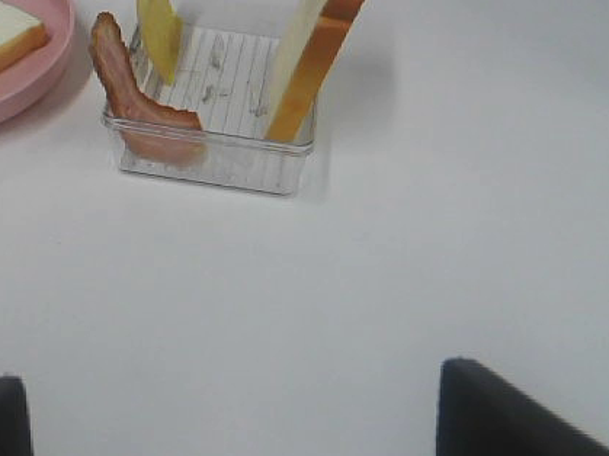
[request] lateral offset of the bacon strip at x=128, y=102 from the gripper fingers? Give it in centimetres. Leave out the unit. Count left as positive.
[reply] +5.2
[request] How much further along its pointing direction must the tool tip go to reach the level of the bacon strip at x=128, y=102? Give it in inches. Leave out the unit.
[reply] 13.8
